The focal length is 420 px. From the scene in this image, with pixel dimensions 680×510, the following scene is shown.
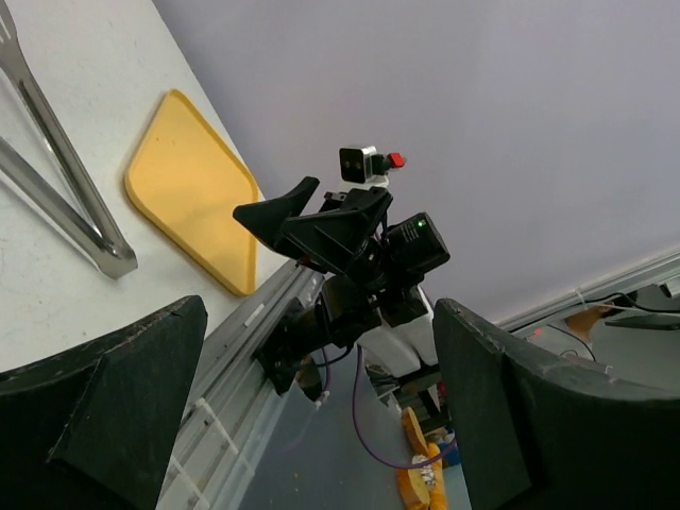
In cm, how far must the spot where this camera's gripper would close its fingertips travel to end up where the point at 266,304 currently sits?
48.5

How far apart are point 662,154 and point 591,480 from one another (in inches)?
35.24

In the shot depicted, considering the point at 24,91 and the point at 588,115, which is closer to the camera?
the point at 24,91

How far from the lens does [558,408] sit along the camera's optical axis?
6.7cm

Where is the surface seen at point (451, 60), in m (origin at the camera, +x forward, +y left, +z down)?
(0.758, -0.218, -0.365)

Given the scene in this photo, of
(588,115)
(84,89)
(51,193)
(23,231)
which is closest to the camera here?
(23,231)

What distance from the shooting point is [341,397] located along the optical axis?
71.9 centimetres

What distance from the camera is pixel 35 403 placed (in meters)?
0.066

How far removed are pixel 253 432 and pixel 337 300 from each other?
19.4cm

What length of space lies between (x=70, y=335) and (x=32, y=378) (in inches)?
10.86

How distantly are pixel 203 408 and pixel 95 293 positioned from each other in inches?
5.92

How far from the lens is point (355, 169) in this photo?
486 millimetres

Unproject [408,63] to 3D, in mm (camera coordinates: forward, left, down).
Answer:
(772, -142, -365)

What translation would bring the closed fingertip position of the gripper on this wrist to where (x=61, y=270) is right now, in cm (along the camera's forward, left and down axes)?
(17.7, 20.9, -0.8)

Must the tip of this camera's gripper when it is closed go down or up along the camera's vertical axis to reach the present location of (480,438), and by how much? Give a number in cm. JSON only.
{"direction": "down", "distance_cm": 2.7}

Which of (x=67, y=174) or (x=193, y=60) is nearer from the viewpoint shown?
(x=67, y=174)

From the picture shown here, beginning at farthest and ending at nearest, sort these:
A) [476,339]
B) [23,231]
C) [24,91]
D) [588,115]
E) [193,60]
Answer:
1. [193,60]
2. [588,115]
3. [24,91]
4. [23,231]
5. [476,339]

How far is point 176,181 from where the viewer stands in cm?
53.6

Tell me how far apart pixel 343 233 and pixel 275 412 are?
25.3cm

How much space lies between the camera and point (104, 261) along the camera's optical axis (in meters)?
0.358

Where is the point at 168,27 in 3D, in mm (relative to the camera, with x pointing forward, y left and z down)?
(809, 321, -455)

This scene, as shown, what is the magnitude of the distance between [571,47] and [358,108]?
0.383m

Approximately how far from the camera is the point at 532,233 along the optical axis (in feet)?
2.662

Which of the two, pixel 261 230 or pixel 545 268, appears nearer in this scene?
pixel 261 230

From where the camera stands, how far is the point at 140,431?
10.2cm

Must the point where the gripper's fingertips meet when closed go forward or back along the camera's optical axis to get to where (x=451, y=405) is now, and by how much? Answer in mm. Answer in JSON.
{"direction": "back", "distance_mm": 23}

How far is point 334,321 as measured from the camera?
550mm
